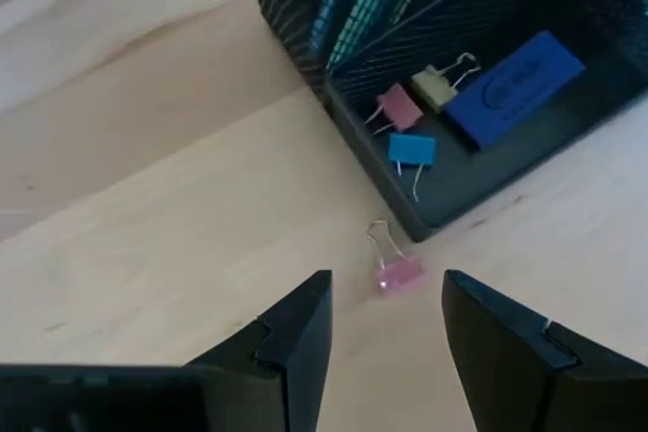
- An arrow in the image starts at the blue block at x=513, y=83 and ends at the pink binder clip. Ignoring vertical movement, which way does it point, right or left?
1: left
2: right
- 1
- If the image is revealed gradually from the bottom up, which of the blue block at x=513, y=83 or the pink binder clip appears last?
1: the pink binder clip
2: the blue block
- 2
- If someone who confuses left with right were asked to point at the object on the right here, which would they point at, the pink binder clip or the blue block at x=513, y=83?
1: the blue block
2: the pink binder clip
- 2
